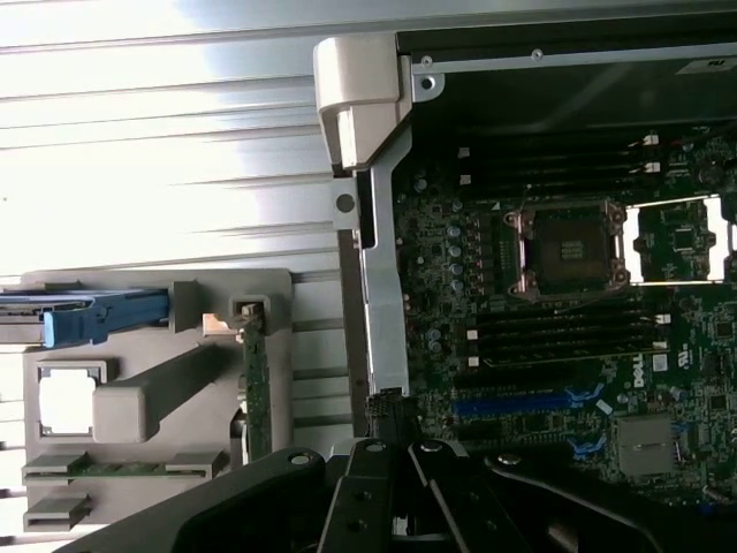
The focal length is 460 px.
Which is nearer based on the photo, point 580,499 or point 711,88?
point 580,499

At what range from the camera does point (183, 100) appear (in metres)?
0.364

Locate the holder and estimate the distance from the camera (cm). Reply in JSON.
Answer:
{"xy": [162, 393], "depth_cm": 25.2}

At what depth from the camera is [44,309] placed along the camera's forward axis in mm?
215

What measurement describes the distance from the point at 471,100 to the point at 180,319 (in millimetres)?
250

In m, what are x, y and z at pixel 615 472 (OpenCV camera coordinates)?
(0.199, 0.153, 0.360)

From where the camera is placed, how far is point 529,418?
0.357 metres

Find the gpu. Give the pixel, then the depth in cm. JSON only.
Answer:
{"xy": [256, 393], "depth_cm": 30.5}

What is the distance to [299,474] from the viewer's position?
0.096 meters

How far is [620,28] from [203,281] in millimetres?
318

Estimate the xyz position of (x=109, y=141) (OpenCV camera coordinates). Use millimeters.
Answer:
(-210, -115, 366)

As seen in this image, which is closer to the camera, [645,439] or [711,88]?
[711,88]

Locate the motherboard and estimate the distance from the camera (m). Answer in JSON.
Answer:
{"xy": [541, 347], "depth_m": 0.351}

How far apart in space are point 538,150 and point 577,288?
111mm

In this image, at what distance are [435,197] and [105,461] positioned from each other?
0.340m

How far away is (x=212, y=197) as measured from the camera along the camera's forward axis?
36.8 centimetres

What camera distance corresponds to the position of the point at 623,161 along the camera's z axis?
0.348 metres

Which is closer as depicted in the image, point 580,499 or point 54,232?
point 580,499

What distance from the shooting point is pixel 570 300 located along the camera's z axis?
1.158 ft

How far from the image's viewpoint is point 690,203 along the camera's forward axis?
0.354 metres
